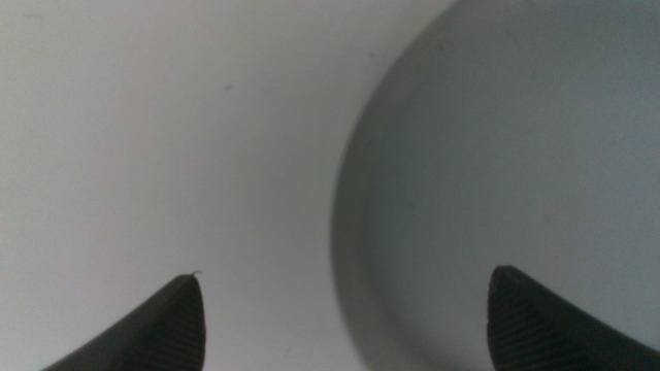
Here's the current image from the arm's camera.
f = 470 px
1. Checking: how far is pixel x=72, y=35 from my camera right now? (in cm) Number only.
16.6
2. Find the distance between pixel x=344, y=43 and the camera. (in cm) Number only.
17.4
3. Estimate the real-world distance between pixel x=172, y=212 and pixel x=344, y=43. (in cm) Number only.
9.1
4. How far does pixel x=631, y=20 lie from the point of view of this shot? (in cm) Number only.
17.7
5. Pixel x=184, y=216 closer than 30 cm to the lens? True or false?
True
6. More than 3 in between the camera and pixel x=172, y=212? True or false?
True
